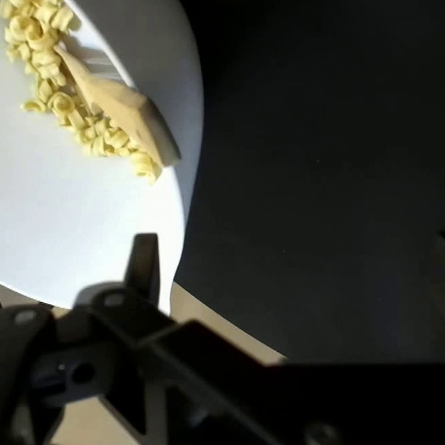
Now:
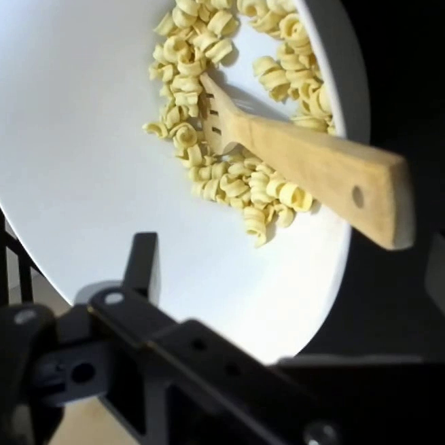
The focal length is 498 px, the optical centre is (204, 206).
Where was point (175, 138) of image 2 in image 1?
[54, 109]
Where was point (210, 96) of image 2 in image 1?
[66, 63]
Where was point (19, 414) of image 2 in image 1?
on the gripper
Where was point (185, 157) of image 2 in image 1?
[68, 124]
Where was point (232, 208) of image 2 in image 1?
[122, 157]
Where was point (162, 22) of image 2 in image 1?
[1, 5]
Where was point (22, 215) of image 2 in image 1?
out of view
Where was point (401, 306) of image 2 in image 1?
[286, 198]
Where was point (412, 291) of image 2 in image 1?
[290, 184]
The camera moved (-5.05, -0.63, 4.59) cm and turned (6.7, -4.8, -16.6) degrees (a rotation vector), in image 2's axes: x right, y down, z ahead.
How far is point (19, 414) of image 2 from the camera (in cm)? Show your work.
In image 1: it moves with the camera, so can't triangulate
Depth by eye ≈ 8.3 cm
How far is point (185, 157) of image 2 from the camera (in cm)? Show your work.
In image 1: (68, 124)
Lens distortion: small
With the camera's turn undone = (68, 124) rotated by (-6.7, 4.8, 16.6) degrees = (133, 155)
Shift in x = 133 - 185 = -52 px
Pixels from centre = 133 - 204 = -71 px
Depth = (focal length · move right - pixels from centre · move ahead) / shift = (498 · (-5.05) - (-71) · 4.59) / (-52) = (-2514.9 - (-325.89)) / (-52) = -2189.01 / (-52) = 42.1 cm
